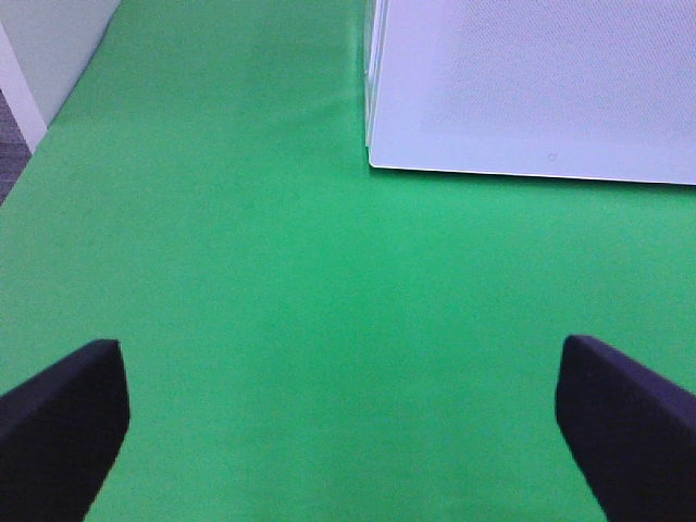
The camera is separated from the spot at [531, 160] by 0.519 m.
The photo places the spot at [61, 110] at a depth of 0.593 m.
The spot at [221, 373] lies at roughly 0.390 m from the camera.
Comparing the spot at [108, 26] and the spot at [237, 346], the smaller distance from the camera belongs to the spot at [237, 346].
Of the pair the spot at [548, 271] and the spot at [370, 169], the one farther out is the spot at [370, 169].
